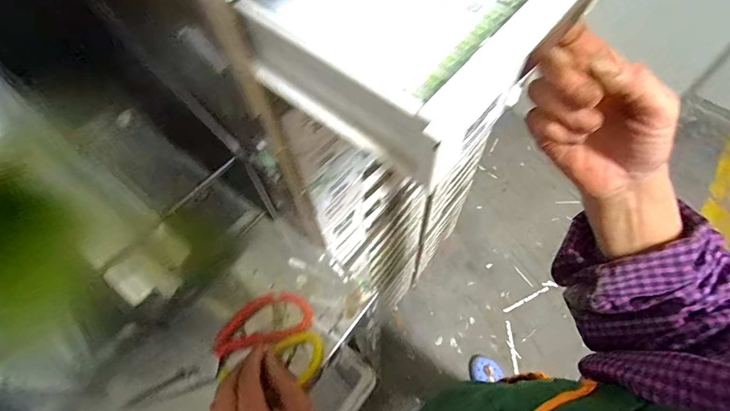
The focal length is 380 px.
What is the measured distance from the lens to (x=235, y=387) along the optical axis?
0.358 metres

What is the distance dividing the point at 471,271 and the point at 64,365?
1.287 metres

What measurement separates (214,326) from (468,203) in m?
1.270

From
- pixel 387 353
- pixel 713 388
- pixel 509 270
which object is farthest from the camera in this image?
pixel 509 270

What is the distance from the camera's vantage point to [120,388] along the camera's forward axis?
0.433 metres

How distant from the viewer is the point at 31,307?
358 mm

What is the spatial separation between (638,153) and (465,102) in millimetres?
139

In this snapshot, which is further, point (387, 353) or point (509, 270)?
point (509, 270)

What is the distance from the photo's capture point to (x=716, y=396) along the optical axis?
20.1 cm

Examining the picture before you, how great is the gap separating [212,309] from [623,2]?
2.227ft

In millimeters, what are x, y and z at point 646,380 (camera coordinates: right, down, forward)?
(188, 116, 245)

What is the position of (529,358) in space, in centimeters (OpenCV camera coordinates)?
(56.7, 52.5, 129.2)

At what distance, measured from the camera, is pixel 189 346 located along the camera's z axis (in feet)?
1.505

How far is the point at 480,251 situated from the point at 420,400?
1.897 ft

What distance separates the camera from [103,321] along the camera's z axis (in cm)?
40.4

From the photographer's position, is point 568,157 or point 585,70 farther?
point 568,157

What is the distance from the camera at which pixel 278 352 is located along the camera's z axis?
412 mm

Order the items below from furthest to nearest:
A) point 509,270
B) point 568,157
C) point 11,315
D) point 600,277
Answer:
point 509,270
point 11,315
point 600,277
point 568,157

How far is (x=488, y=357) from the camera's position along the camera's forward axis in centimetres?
128.8

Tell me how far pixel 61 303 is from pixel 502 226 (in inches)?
56.00

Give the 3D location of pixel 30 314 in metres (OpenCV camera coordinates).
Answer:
(-0.284, 0.093, 0.356)

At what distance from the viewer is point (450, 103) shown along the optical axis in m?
0.179

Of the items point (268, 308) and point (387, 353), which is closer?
point (268, 308)
